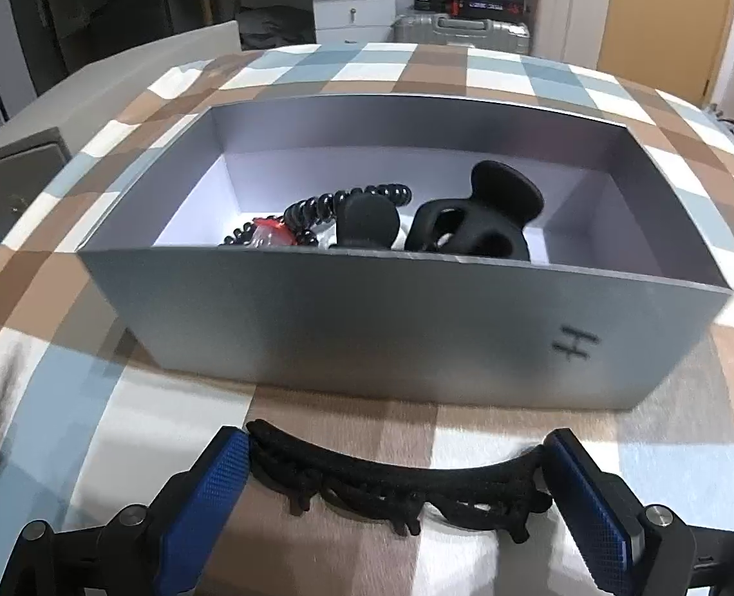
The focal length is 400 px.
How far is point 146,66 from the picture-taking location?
362 millimetres

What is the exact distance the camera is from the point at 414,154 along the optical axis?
0.521ft

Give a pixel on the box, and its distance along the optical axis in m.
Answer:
(400, 325), 0.097 m

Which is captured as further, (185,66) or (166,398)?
(185,66)

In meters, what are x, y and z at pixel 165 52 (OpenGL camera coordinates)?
(-0.269, 0.323, -0.397)

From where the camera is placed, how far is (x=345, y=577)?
3.61 inches

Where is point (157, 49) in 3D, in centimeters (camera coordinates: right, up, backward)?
(-31.5, 36.8, -44.0)

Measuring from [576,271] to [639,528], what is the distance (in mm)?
57

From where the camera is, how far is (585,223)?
0.518 feet

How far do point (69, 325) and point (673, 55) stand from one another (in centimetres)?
250.6

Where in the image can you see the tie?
(336, 203)

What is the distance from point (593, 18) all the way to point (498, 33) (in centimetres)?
45.1

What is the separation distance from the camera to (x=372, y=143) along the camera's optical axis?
0.16m

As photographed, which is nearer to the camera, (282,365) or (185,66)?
(282,365)

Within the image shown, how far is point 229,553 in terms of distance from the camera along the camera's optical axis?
9.7 centimetres

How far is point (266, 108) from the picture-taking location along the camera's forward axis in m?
0.16

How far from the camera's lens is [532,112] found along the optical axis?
0.13 m

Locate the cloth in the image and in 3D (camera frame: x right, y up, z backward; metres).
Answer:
[323,583], at (-0.014, -0.080, -0.091)

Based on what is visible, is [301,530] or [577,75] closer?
[301,530]

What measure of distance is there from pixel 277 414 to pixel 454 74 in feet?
1.16
